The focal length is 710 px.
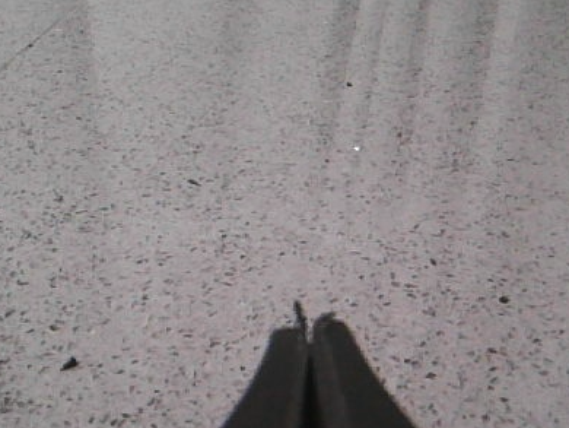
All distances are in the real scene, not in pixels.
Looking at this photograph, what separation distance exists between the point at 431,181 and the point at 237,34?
0.649 feet

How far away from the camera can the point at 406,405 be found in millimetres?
193

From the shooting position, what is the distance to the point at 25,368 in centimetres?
20.4

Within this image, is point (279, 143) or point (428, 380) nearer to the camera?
point (428, 380)

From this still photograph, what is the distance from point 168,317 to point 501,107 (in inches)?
8.30

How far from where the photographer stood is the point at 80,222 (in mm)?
263

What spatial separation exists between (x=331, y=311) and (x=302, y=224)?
48 mm

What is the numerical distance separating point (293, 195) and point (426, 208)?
5.2 centimetres

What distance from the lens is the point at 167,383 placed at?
0.199m

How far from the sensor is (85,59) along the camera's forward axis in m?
0.397

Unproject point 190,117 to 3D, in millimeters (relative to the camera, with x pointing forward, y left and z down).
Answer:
(337, 44, -45)

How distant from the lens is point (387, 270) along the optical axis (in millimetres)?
240

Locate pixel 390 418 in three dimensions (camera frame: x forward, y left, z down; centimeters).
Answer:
(8.5, -1.2, 2.4)

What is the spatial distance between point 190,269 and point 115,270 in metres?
0.024

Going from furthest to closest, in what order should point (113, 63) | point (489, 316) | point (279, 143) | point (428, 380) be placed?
point (113, 63)
point (279, 143)
point (489, 316)
point (428, 380)

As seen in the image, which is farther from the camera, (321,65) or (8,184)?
(321,65)

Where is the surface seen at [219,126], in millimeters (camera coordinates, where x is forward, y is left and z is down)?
(330, 30, -40)

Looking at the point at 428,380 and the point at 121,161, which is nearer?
the point at 428,380

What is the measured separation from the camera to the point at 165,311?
223 mm

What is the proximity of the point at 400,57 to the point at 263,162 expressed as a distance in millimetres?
147

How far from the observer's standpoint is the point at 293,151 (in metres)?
0.310

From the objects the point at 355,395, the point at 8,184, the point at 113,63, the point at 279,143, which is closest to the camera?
the point at 355,395

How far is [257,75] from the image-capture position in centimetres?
38.1
